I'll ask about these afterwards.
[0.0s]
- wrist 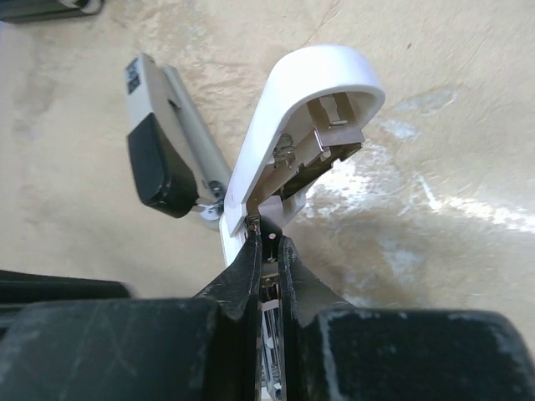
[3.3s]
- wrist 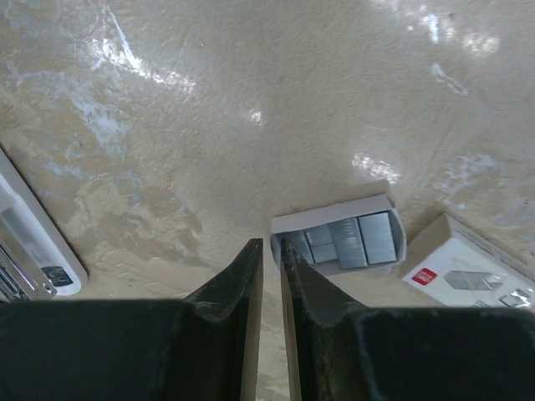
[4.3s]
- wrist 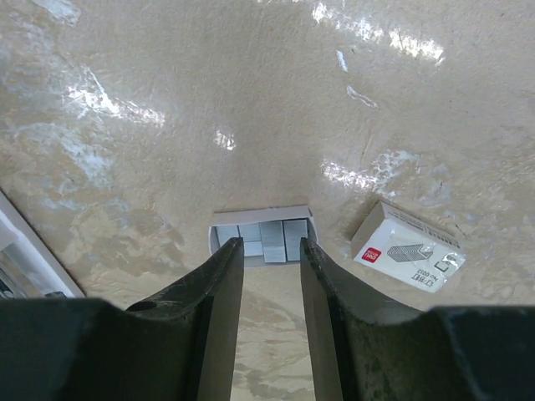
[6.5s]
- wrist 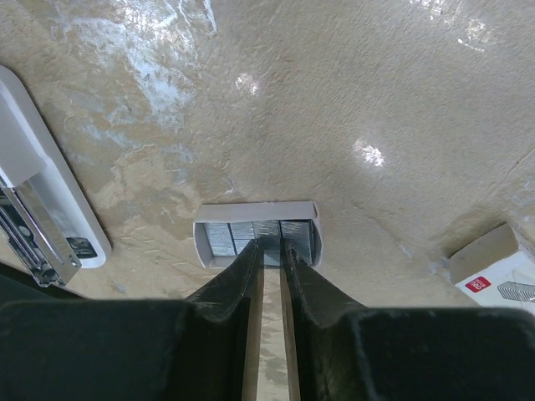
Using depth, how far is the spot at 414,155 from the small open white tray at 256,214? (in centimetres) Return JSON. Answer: {"answer_cm": 7}
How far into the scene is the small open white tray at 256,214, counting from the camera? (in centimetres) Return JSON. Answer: {"answer_cm": 15}
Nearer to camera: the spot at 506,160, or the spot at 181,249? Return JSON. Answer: {"answer": "spot at 506,160"}
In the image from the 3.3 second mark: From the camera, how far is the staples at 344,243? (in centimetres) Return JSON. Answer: {"answer_cm": 15}
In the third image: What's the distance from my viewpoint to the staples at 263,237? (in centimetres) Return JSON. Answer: {"answer_cm": 18}
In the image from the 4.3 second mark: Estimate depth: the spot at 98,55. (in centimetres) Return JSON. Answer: {"answer_cm": 15}
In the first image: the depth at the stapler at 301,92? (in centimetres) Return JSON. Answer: {"answer_cm": 7}
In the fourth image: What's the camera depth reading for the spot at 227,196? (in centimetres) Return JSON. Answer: {"answer_cm": 15}
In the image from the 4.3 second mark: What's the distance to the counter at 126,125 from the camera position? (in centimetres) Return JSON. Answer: {"answer_cm": 16}
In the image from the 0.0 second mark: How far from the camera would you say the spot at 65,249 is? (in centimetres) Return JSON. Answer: {"answer_cm": 32}
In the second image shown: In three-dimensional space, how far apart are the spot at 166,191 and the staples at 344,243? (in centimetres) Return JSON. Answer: {"answer_cm": 9}
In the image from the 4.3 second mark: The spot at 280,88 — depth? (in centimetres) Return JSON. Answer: {"answer_cm": 16}
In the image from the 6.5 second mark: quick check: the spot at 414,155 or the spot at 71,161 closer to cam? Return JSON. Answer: {"answer": "spot at 414,155"}
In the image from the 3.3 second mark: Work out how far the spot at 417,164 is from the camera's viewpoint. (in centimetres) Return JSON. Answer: {"answer_cm": 14}
